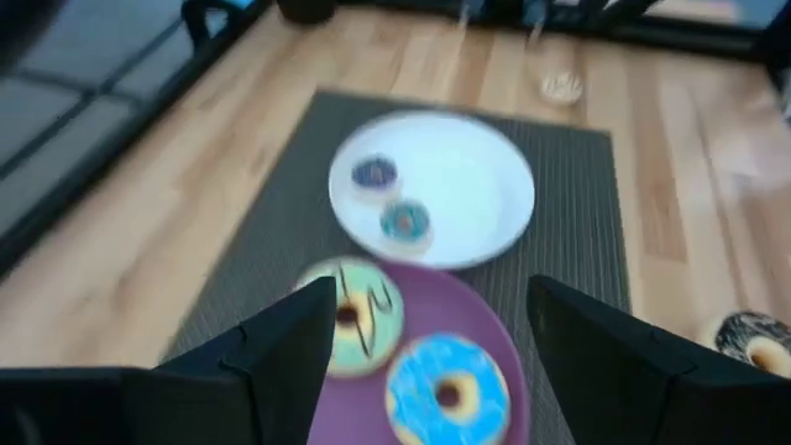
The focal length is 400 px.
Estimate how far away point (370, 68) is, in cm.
53.7
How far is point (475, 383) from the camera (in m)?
0.264
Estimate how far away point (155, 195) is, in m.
0.399
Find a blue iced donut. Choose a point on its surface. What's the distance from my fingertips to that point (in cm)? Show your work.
Where the fingertips would meet: at (435, 296), depth ≈ 11.0 cm
Blue iced donut: at (446, 396), depth ≈ 26.9 cm
Ahead = object depth - fingertip depth = 26.9 - 11.0 = 15.9 cm
Right of the fingertips ≈ 2.3 cm
Down from the fingertips ≈ 9.5 cm
Distance = √(ahead² + right² + down²) = √(15.9² + 2.3² + 9.5²) = 18.7 cm
